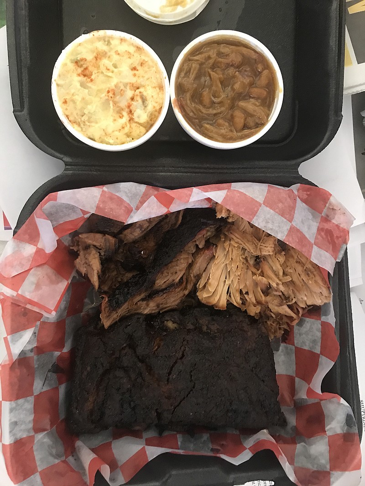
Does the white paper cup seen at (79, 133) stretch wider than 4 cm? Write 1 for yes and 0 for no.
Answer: 1
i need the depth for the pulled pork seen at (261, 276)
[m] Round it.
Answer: 0.33 m
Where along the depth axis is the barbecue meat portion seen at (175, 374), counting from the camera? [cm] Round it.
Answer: 31 cm
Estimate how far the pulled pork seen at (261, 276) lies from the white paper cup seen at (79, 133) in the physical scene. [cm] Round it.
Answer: 16 cm
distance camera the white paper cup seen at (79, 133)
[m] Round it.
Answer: 0.30 m
